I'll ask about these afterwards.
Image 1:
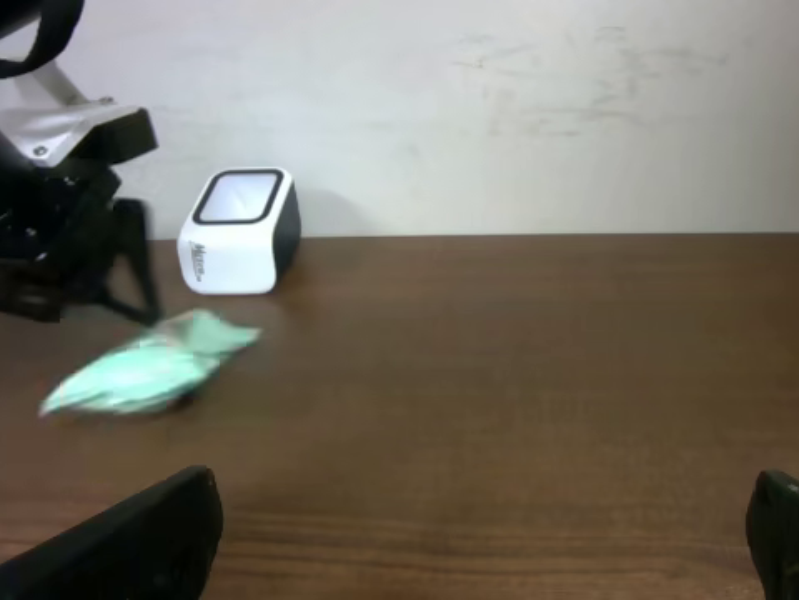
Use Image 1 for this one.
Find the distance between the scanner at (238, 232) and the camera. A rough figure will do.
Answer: 50 centimeters
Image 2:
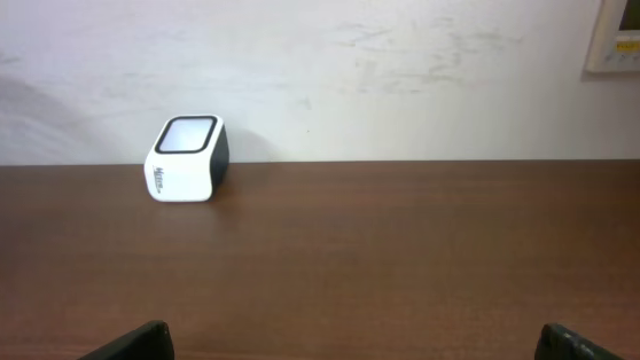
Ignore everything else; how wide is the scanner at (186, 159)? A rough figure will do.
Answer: 12 centimeters
